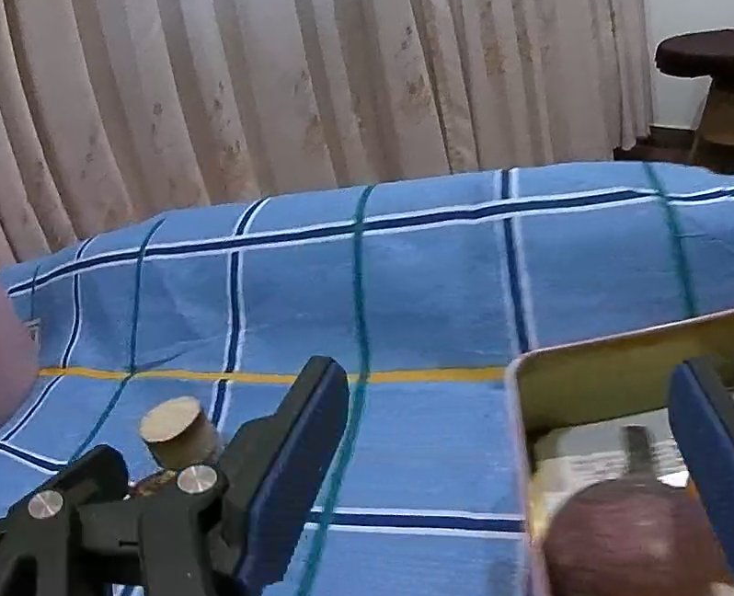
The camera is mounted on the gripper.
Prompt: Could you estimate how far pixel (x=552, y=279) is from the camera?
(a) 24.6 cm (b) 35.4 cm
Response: (a) 24.6 cm

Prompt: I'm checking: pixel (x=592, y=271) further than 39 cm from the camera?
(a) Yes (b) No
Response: (b) No

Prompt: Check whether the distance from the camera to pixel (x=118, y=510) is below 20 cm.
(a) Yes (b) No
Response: (a) Yes

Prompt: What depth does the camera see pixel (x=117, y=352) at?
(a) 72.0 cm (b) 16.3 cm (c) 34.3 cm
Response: (c) 34.3 cm

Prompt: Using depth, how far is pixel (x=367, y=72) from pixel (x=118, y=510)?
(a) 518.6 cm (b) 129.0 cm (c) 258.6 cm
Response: (b) 129.0 cm

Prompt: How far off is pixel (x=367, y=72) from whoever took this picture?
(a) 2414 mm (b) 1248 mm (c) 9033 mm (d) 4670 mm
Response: (b) 1248 mm

